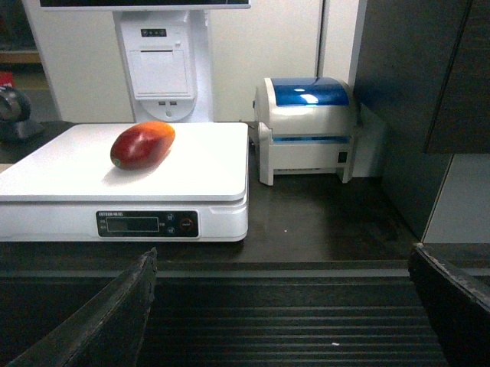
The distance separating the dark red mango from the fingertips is 35.3 centimeters.
